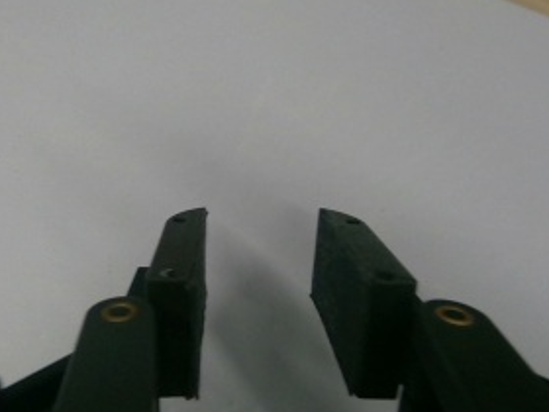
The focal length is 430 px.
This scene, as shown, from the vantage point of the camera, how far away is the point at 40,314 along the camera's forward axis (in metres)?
0.11

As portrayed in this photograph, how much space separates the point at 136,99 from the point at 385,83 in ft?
0.30

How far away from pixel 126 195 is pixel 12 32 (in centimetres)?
9.5

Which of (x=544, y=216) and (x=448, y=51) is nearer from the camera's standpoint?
(x=544, y=216)

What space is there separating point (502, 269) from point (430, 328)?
0.08 m

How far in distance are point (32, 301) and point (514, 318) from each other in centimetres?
13.4

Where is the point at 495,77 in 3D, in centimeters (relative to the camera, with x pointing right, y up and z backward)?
(8.2, 4.8, -17.2)

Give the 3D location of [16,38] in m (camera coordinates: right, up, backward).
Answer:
(-0.104, 0.068, -0.160)

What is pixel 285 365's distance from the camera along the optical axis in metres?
0.11

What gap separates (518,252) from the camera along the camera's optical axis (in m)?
0.14

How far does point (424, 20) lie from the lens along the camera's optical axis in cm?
18.6

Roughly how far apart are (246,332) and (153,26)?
0.13 meters

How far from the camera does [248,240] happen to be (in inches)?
5.03

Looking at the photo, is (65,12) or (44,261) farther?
(65,12)

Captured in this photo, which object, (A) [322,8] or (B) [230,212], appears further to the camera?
(A) [322,8]

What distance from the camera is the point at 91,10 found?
171 mm

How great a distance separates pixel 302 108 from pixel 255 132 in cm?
2.0

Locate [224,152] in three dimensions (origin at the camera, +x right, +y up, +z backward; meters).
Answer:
(-0.017, 0.018, -0.143)

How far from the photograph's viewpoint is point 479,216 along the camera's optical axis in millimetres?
141

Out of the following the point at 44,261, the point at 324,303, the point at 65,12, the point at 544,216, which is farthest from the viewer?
the point at 65,12

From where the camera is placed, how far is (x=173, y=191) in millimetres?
133

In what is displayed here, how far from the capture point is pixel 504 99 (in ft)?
0.55

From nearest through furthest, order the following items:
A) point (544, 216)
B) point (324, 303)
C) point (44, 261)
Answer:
point (324, 303), point (44, 261), point (544, 216)
